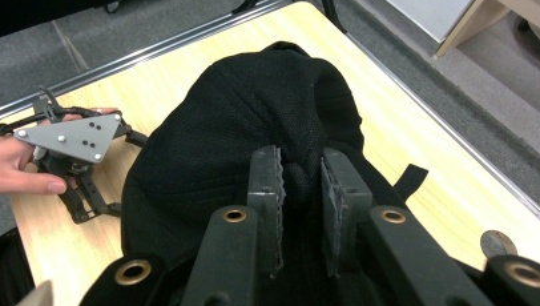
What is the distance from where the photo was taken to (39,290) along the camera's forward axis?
0.33 metres

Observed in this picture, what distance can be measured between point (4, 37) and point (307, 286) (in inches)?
72.13

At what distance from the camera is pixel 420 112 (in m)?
0.48

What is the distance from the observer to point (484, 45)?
57.37 inches

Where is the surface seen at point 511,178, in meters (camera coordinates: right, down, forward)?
(0.951, 0.102, 1.126)

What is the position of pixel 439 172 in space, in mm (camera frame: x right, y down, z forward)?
(257, 29, 435)

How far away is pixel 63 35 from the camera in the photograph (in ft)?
4.43

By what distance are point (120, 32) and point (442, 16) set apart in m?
1.50

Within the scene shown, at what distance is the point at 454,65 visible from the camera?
1382 mm

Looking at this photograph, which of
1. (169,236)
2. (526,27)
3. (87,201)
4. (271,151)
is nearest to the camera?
(271,151)

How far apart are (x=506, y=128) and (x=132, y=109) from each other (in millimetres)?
1457

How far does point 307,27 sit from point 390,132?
0.27 meters

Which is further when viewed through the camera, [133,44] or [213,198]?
[133,44]

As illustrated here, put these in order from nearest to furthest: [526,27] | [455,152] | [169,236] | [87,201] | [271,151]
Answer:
[271,151], [169,236], [87,201], [455,152], [526,27]

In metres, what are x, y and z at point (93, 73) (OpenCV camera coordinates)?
(-0.754, -0.339, 1.231)

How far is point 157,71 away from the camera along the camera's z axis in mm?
491

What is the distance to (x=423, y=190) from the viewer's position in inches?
16.49

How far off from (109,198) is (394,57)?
139.8cm

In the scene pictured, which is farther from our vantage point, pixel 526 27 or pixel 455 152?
pixel 526 27

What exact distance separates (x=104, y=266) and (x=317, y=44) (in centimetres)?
48.9

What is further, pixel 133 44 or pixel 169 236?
pixel 133 44

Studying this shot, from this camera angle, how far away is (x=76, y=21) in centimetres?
139.8

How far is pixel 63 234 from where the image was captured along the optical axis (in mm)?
363
